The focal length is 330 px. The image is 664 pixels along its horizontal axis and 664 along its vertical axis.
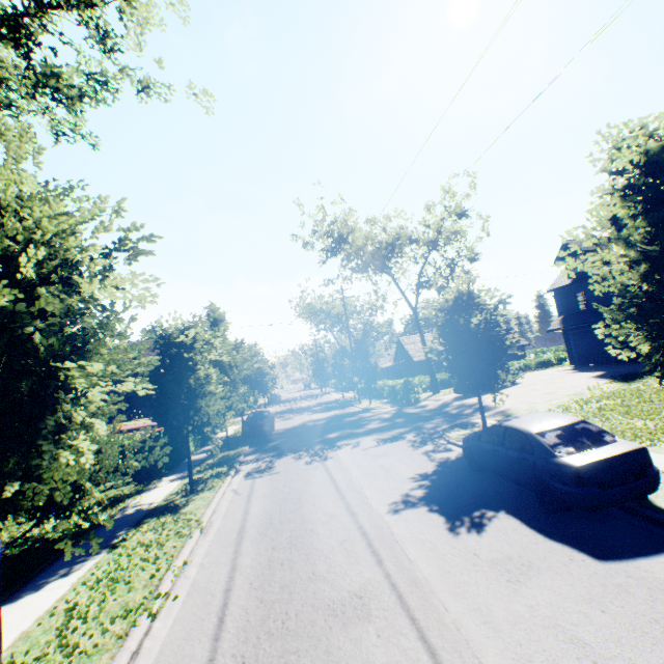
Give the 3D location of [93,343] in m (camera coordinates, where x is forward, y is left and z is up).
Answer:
(4.17, 2.99, -0.15)

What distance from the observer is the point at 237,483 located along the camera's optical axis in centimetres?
1227

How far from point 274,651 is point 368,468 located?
24.9 ft

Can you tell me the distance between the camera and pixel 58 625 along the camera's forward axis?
543 cm

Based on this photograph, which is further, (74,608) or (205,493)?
(205,493)

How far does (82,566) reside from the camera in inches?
289

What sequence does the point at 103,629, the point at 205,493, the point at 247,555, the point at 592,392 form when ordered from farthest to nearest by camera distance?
the point at 592,392 > the point at 205,493 > the point at 247,555 > the point at 103,629

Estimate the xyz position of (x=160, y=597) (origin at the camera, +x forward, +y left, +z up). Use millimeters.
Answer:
(5758, 2978, -4597)

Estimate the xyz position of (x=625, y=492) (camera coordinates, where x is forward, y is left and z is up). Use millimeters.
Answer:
(6086, -5373, -2938)

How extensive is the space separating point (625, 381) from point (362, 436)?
1430 centimetres

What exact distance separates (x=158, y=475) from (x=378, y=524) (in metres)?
12.0

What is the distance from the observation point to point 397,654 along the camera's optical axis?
13.2 ft

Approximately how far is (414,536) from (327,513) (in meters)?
2.56

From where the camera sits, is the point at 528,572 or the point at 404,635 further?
the point at 528,572

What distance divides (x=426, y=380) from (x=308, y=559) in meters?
31.8

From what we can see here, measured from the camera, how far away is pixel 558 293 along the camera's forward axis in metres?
29.5

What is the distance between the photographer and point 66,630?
5.24 metres

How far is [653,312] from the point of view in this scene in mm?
5555

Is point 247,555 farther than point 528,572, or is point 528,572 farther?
point 247,555

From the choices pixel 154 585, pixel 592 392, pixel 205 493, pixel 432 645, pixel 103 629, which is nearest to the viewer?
pixel 432 645

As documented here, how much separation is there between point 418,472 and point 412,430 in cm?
663

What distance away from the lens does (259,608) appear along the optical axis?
5.25m

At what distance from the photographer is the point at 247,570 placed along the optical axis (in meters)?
6.40
